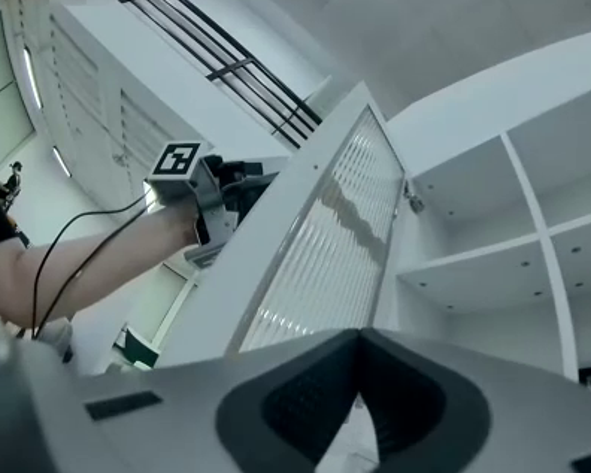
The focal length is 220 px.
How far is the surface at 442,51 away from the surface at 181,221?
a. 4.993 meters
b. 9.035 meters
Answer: a
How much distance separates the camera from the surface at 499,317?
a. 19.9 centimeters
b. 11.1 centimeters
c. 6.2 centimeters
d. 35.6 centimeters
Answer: d
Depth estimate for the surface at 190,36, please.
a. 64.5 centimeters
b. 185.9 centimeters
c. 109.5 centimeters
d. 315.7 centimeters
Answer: b
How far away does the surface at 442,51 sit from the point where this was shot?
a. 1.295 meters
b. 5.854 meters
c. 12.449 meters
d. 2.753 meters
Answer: d
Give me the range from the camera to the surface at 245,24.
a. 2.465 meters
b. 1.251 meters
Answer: a
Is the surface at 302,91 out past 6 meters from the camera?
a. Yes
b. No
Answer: b
